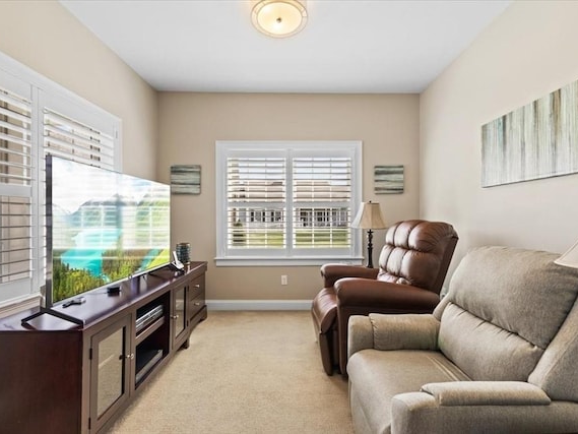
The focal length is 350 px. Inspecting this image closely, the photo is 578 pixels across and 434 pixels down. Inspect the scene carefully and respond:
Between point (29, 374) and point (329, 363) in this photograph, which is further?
point (329, 363)

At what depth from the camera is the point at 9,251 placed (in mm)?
1973

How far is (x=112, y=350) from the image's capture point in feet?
6.22

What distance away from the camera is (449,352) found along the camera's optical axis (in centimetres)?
176

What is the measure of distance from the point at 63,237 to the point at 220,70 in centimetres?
240

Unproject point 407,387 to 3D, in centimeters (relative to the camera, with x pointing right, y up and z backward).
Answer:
(49, -70, -145)

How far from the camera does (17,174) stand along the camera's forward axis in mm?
2110

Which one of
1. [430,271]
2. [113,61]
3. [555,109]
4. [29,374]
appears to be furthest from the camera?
[113,61]

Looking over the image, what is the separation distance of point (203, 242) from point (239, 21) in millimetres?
2455

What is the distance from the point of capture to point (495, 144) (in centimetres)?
259

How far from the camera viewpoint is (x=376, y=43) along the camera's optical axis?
9.79 ft

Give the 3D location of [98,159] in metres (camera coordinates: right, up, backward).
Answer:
(-1.60, 0.49, -3.02)

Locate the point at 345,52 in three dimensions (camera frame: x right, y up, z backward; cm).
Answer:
(51, 147, -315)

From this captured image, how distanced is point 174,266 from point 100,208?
1.14 m

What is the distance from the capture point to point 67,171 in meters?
1.85

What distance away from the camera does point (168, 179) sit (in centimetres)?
423

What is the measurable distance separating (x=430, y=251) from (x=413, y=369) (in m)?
1.15

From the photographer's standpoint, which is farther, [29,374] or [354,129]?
[354,129]

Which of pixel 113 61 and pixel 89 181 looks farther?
pixel 113 61

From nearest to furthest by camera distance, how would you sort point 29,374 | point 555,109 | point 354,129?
1. point 29,374
2. point 555,109
3. point 354,129

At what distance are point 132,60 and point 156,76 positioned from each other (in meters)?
0.40

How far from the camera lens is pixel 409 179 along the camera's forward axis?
4231mm

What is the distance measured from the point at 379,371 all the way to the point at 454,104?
8.88ft
